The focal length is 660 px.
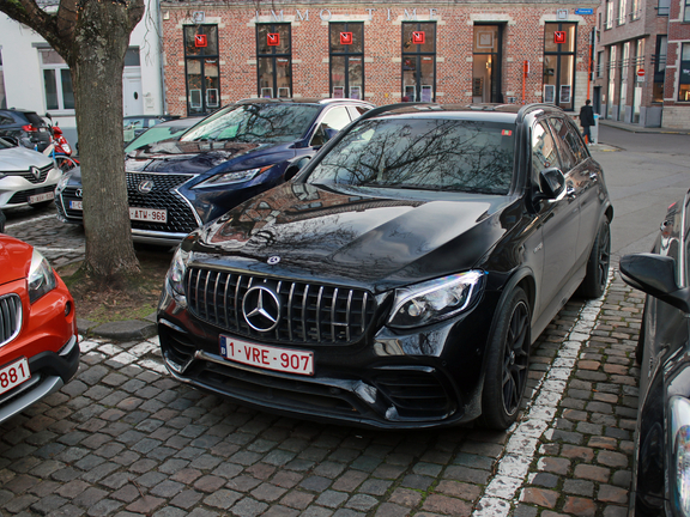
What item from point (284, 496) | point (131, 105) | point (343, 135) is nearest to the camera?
point (284, 496)

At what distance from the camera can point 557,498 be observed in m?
2.99

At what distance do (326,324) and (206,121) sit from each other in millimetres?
5898

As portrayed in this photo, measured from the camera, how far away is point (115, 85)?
18.6 feet

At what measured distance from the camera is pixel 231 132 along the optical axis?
26.1ft

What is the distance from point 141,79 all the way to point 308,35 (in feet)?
24.0

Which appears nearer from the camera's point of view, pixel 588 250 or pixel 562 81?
pixel 588 250

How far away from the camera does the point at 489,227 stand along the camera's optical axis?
3.57 metres

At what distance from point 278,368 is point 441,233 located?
1.08 metres

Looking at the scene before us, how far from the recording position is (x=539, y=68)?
2899cm

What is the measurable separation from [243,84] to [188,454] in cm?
2769

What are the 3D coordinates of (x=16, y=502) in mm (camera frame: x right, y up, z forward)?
(-1510, -1120, 3081)

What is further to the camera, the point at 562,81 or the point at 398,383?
the point at 562,81

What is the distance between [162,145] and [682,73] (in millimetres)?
39322

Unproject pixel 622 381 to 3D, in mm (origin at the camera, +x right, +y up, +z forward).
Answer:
(1790, -792, 4257)

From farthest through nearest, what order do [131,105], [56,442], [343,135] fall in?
1. [131,105]
2. [343,135]
3. [56,442]

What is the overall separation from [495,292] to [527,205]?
0.98 m

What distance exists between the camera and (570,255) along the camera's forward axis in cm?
481

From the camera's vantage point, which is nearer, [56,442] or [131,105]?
[56,442]

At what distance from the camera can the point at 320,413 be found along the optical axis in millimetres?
3176

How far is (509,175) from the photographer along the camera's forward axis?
419 centimetres

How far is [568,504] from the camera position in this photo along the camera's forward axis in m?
2.94

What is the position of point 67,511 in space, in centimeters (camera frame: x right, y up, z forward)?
(-123, -113, 298)
